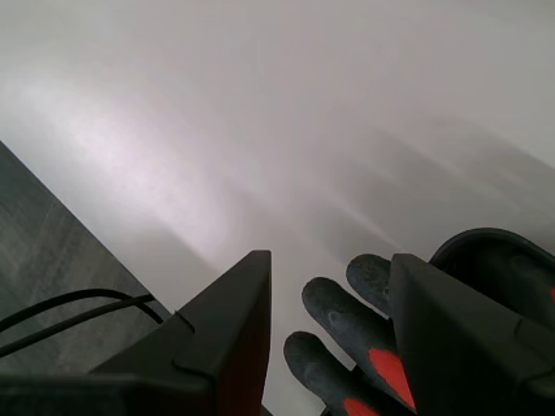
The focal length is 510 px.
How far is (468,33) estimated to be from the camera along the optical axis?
0.271 m

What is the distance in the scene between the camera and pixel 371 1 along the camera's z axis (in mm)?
298

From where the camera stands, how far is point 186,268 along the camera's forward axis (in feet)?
1.193

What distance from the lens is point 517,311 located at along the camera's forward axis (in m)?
0.229

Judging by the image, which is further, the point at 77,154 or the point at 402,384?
the point at 77,154

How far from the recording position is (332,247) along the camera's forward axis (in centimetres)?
31.3

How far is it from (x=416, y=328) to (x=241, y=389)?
3.4cm

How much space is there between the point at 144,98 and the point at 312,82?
13.8 centimetres

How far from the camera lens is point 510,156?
26.4 centimetres

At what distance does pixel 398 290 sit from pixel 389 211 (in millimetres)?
202

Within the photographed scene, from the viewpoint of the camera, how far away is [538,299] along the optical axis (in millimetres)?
221

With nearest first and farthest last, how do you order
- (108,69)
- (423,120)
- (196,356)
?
(196,356), (423,120), (108,69)

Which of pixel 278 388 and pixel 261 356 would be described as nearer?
pixel 261 356

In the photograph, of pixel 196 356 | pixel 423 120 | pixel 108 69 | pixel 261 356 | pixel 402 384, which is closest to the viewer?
pixel 196 356

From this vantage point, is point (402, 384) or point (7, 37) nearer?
point (402, 384)

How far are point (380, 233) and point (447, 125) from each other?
0.073 metres

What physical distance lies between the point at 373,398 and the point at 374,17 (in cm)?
21.2

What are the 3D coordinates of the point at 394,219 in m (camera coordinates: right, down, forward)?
(0.069, 0.006, 0.294)

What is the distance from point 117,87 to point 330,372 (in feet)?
0.916

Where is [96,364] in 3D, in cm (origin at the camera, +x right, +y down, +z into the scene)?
(-49.1, 42.5, 139.5)

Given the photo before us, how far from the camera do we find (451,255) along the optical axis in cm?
22.7

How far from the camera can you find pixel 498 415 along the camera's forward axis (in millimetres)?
63

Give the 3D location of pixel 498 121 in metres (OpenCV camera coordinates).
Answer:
(0.119, -0.047, 0.266)
